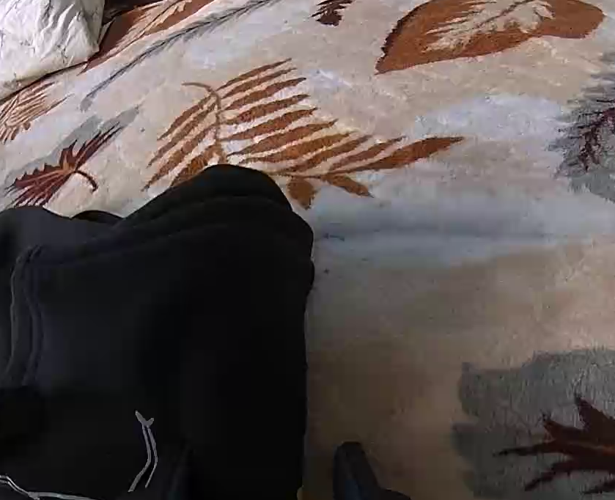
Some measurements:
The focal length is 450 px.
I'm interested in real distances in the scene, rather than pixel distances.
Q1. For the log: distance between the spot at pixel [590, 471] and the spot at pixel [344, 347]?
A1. 0.079 metres or so.

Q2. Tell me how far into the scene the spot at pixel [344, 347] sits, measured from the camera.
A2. 0.132 metres, roughly.

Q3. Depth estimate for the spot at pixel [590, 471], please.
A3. Roughly 0.087 metres.

